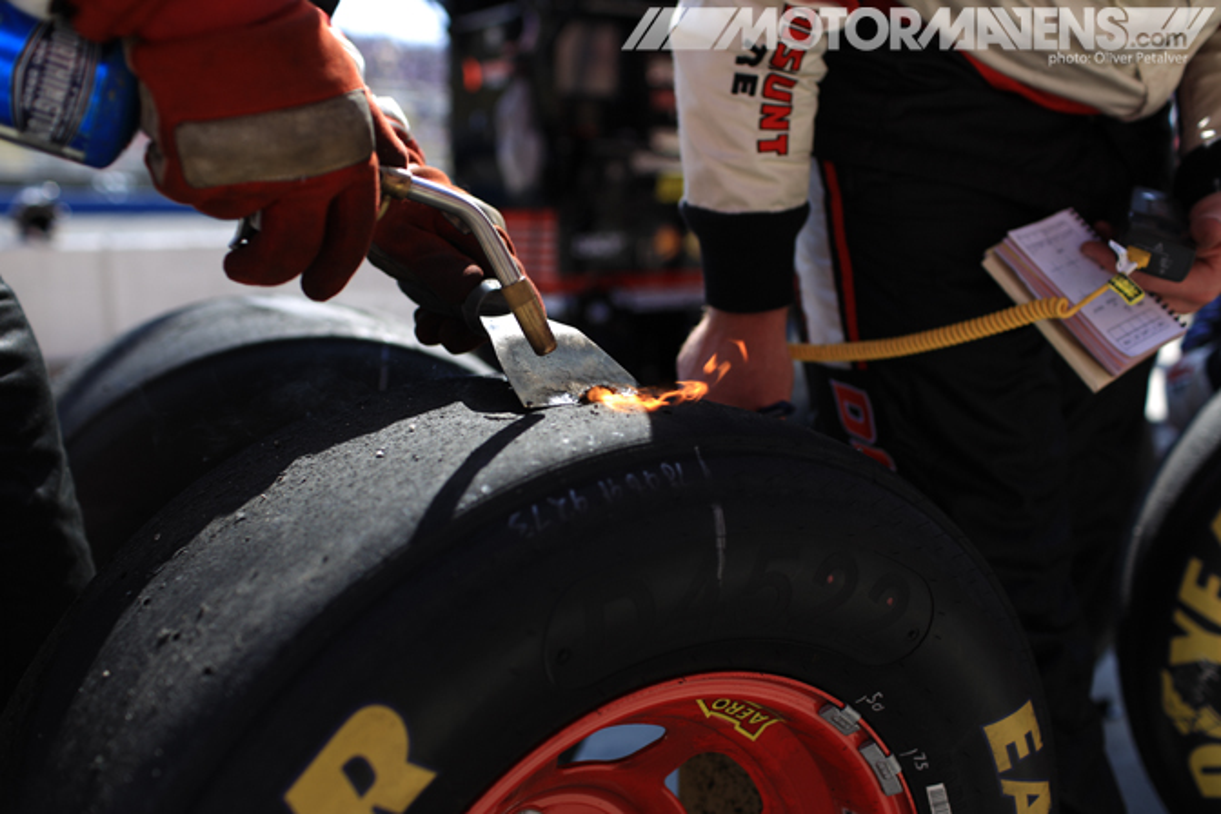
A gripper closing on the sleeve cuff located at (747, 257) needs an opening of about 0.106 m.
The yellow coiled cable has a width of 0.014 m.
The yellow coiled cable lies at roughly 0.902 m from the camera.
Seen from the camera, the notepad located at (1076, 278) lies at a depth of 0.894 m.
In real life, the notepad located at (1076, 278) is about 0.141 m long.
